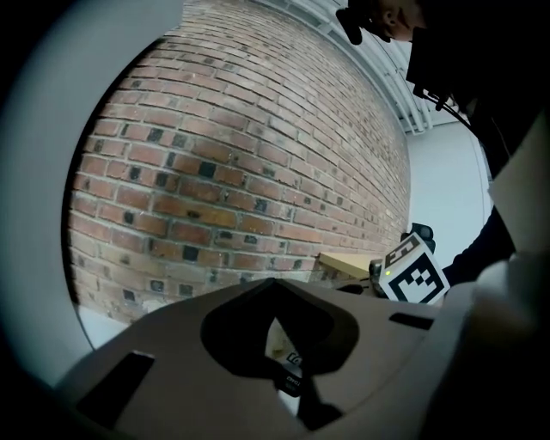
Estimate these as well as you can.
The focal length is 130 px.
Checking: how far is the spot at pixel column 326, row 277 from my camera right now, in centimetres? A rough figure will do. Leave out the unit.
56

From this vantage point, how far off is the spot at pixel column 234, row 201, in centimetres? A rough figure will do. Leave out the unit.
36

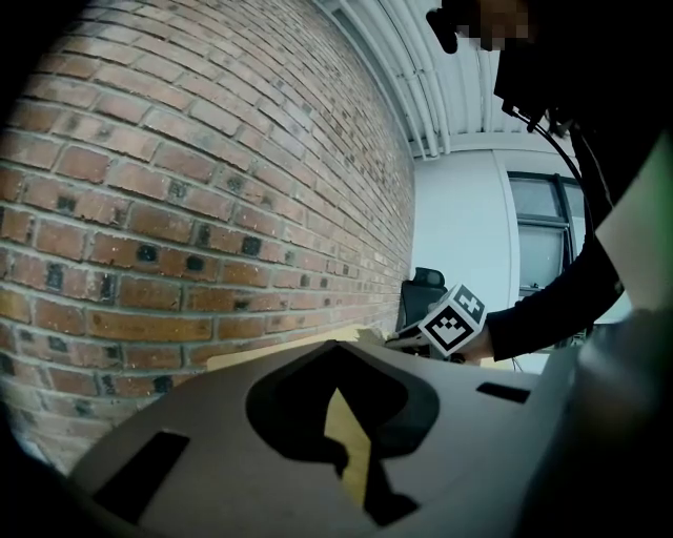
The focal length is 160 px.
Checking: how far is the spot at pixel column 249, row 229 from my camera right now, in centimetres? A rough figure will do. Leave out the unit.
31

From this vantage point, how far off is the spot at pixel column 390, row 153, in centimetres? A rough figure will do. Leave out the unit.
100

